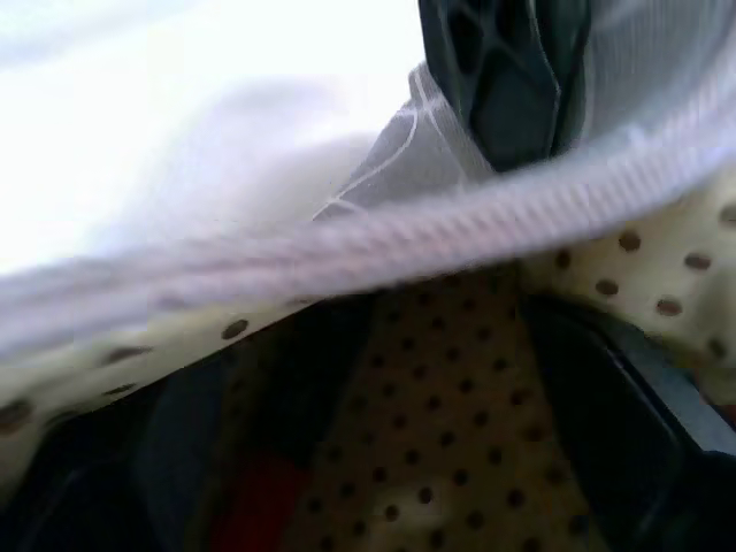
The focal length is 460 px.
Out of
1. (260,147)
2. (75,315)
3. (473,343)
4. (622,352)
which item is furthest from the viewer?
(260,147)

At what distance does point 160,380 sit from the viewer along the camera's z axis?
62mm

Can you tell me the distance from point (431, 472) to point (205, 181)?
11.0 cm

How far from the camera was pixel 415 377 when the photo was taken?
100 mm

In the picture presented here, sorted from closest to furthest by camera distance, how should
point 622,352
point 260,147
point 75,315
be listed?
point 75,315 < point 622,352 < point 260,147

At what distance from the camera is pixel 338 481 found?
9.1 centimetres

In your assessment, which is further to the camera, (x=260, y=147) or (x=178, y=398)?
(x=260, y=147)

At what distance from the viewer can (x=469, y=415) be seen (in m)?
0.094

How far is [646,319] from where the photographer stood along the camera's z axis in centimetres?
7.3

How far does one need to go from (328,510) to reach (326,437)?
1.4 cm

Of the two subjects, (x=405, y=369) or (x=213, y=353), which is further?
(x=405, y=369)

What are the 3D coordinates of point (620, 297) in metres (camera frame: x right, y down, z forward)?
(0.043, 0.004, 0.074)

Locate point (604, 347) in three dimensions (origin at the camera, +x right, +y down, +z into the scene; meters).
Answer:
(0.038, 0.011, 0.070)

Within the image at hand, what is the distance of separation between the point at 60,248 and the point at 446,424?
114mm

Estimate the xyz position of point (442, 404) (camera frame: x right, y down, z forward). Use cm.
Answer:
(1.7, 2.7, 9.6)

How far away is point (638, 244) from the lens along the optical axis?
67 millimetres

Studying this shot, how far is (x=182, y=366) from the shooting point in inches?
2.48

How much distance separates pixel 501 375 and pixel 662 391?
0.037m

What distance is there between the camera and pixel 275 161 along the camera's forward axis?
15.5 centimetres

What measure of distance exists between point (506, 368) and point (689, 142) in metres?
0.059

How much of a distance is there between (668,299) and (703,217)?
16mm

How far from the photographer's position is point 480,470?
0.286 ft
